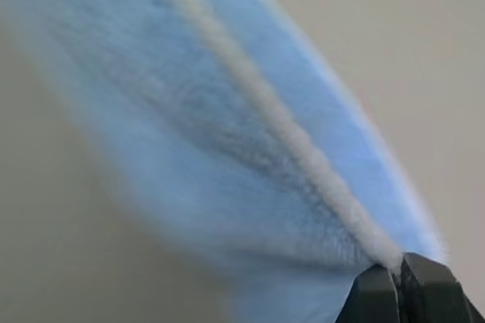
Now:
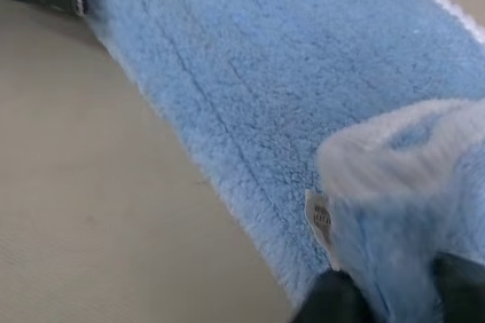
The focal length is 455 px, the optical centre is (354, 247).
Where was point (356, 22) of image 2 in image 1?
out of view
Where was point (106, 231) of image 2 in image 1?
out of view
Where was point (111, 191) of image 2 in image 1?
out of view
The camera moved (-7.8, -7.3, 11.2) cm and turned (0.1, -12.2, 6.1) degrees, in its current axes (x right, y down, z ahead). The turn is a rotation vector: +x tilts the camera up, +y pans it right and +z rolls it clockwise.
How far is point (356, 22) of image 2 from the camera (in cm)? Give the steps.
Match in image 1: out of view, so can't triangulate
Estimated depth ≈ 14.8 cm
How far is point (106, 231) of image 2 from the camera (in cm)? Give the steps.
Match in image 1: out of view, so can't triangulate
Estimated depth ≈ 11.1 cm
